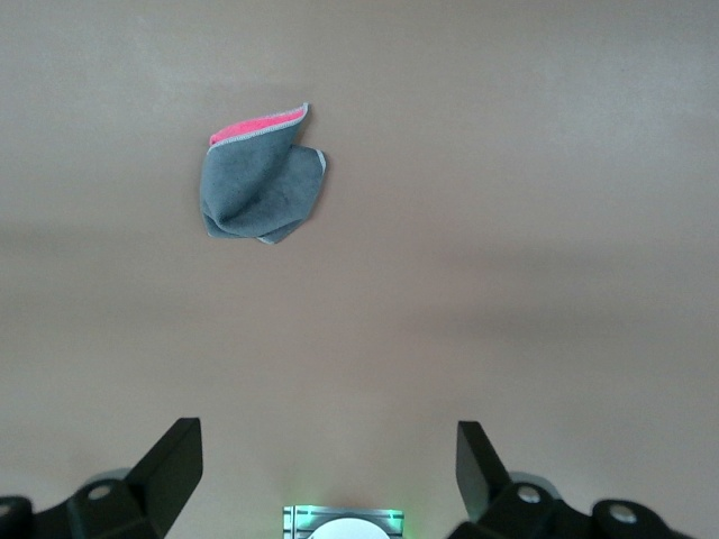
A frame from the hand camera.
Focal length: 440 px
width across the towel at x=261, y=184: 0.158 m
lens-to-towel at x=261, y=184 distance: 0.528 m
